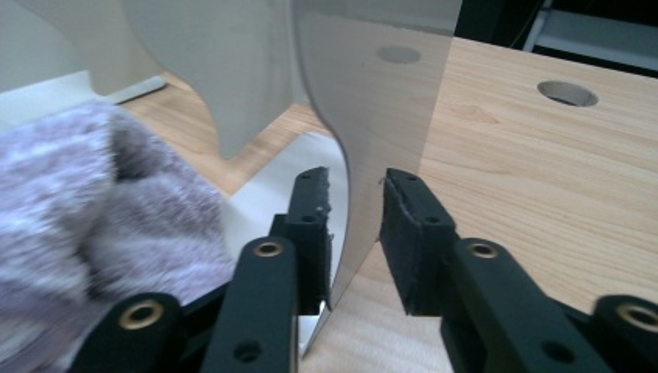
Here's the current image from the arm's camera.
Query: If you measured from the camera, how much farther would the spot at (199, 229) be than the spot at (433, 205)? Don't use digits.
Result: Four inches.
Query: Estimate the camera's range to the spot at (106, 56). Don't use digits.
Result: Ten inches.
Query: The spot at (498, 38) vs the spot at (252, 264): is the first one nearer the camera? Write 1 for yes and 0 for no.
Result: 0
Query: How far away from the viewer does the spot at (621, 142) sit? Don't use digits.
Result: Ten inches.
